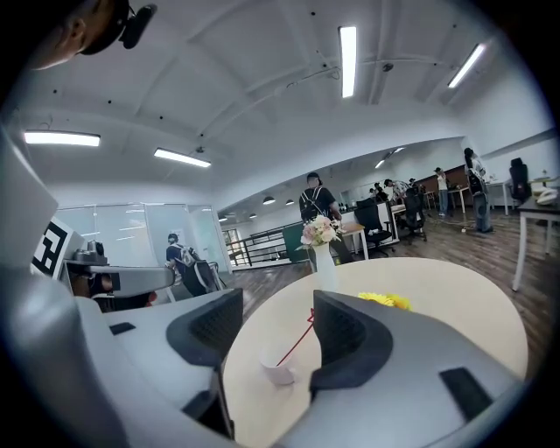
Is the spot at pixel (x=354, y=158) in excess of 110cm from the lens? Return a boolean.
true
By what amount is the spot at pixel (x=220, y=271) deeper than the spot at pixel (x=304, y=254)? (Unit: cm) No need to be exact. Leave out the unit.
69
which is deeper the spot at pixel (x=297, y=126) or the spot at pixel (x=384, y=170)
spot at pixel (x=384, y=170)
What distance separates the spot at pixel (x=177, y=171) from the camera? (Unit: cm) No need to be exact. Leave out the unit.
284
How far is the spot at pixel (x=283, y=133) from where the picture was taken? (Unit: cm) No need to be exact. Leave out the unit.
293
